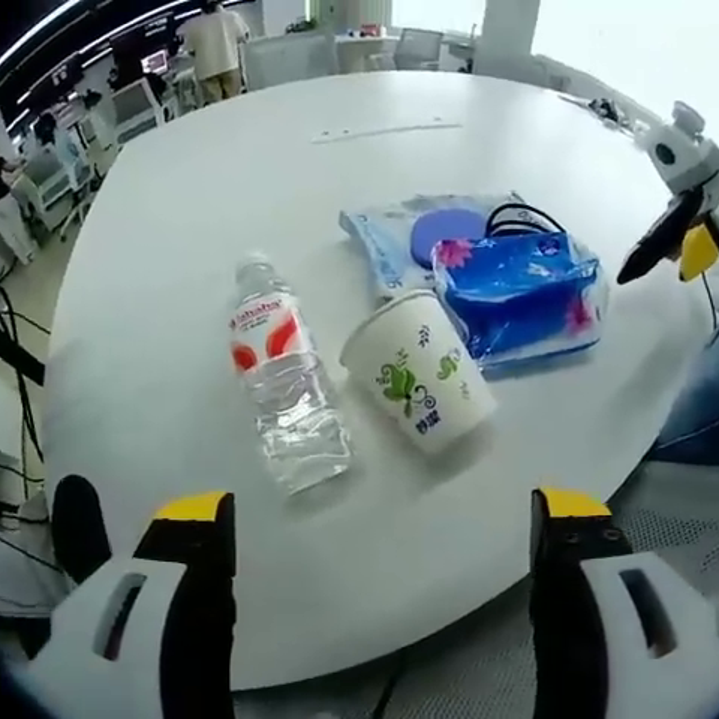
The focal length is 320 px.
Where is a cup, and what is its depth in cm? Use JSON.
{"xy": [408, 355], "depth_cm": 17.0}
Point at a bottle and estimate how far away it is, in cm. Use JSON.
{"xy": [304, 441], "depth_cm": 17.2}
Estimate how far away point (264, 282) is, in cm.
20.2
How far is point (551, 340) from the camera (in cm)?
22.7
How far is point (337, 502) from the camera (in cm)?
18.6
